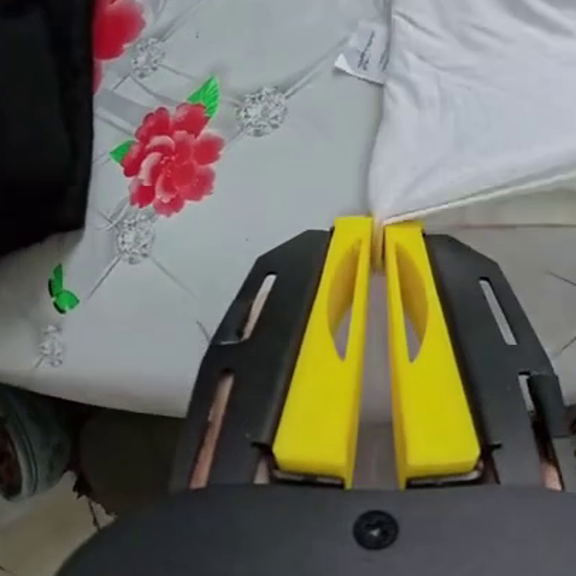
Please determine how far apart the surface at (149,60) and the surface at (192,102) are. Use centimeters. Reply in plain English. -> Just about 6.1 centimeters.
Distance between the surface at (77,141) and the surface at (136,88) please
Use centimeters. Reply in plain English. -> 6.0 centimeters or so.
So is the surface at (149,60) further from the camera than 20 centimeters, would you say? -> yes
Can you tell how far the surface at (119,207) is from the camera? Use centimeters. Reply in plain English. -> Estimated at 27.4 centimeters.
